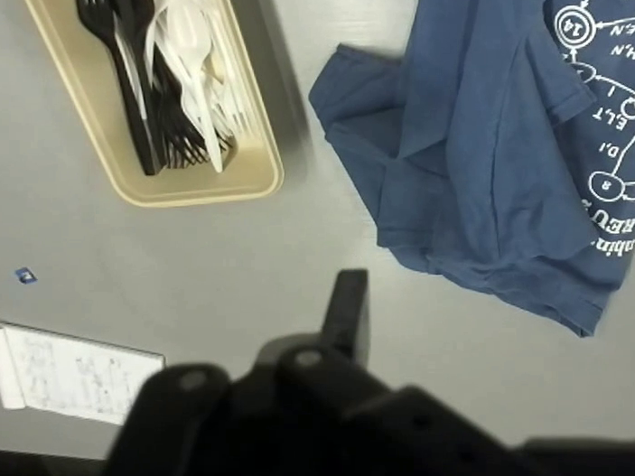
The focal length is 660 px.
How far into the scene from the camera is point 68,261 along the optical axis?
0.721 m

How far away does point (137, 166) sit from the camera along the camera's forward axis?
1.940ft

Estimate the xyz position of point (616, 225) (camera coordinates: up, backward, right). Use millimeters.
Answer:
(9, -488, 231)

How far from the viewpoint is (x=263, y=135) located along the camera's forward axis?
0.509 meters

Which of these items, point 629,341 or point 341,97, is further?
point 629,341

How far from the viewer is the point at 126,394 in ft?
2.670

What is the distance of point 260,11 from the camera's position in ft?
1.669

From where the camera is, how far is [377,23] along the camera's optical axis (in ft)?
1.594

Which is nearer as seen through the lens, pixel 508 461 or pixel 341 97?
pixel 508 461

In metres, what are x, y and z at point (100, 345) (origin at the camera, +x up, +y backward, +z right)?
(-0.117, -0.779, -0.234)

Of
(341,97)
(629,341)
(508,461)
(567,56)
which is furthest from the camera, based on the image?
(629,341)

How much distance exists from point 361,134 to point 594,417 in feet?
1.260

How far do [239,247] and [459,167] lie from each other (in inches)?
9.82

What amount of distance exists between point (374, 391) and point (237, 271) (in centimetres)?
56.5

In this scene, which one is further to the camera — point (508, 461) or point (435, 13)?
point (435, 13)

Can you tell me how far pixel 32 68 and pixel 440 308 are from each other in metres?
0.413

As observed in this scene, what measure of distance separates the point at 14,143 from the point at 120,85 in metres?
0.155

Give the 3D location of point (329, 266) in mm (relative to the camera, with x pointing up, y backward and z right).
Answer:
(-26, -630, 12)

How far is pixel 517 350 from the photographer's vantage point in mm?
623

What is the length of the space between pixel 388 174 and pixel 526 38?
0.505 ft

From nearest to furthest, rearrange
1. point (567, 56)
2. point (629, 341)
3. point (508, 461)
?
point (508, 461)
point (567, 56)
point (629, 341)

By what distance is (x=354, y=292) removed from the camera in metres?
0.143

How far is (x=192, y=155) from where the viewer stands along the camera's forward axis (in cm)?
57.6
